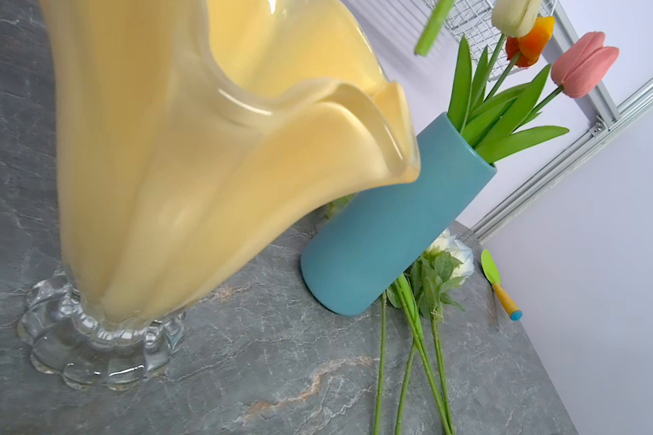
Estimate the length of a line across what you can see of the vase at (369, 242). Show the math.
Real span ≈ 20.7 cm
Opposite edges: (315, 296), (469, 145)
Apparent span = √((469 − 315)² + (296 − 145)²) = 216 px
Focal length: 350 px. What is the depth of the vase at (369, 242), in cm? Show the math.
Depth = focal length × real span / apparent span = 350 × 20.7 / 216 = 33.5 cm
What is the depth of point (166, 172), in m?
0.113
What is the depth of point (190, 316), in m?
0.282
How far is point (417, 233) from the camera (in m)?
0.333
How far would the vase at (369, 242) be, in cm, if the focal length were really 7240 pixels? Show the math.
Depth = focal length × real span / apparent span = 7240 × 20.7 / 216 = 693.8 cm
